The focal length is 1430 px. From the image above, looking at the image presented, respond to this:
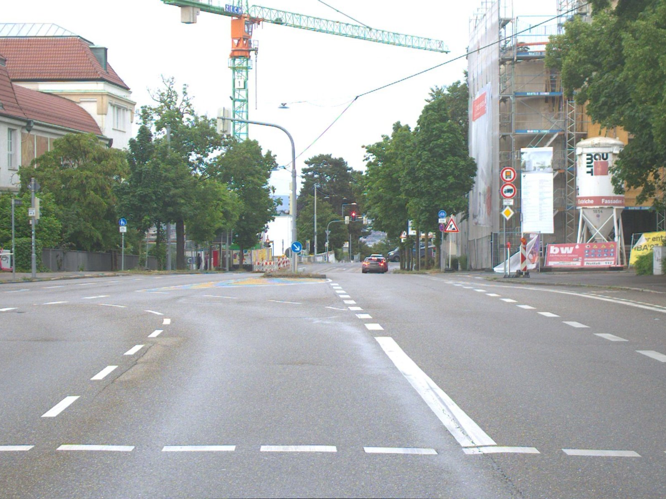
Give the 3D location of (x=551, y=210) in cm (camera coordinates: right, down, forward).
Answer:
(1105, -195, 7225)

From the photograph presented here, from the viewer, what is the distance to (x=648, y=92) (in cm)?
4134

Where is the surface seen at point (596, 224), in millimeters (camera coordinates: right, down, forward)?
(13390, -1253, 72670)

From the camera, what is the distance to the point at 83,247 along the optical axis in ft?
242

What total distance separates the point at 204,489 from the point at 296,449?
1.74 metres

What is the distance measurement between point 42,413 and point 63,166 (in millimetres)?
69174

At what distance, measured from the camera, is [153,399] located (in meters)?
12.8

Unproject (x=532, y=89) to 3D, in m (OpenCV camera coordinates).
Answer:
(10.86, -8.65, 77.79)

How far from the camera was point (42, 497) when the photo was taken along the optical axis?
7980 millimetres

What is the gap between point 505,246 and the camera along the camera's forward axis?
72586mm

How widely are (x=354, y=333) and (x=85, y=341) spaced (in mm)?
4109

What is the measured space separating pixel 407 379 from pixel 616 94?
33475 mm

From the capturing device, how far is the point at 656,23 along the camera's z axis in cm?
3989

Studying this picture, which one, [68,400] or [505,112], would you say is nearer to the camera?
[68,400]

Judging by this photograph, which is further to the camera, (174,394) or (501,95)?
(501,95)

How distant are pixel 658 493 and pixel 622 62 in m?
41.5

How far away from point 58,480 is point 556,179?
64895mm

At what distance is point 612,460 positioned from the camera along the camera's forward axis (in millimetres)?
9614

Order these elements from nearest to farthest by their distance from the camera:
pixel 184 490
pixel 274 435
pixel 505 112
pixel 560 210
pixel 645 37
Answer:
1. pixel 184 490
2. pixel 274 435
3. pixel 645 37
4. pixel 560 210
5. pixel 505 112

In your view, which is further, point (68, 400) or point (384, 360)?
point (384, 360)

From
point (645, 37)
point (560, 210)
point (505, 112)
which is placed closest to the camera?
point (645, 37)

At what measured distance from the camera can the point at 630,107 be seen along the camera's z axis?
4605 centimetres

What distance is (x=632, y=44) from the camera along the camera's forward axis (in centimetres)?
4644
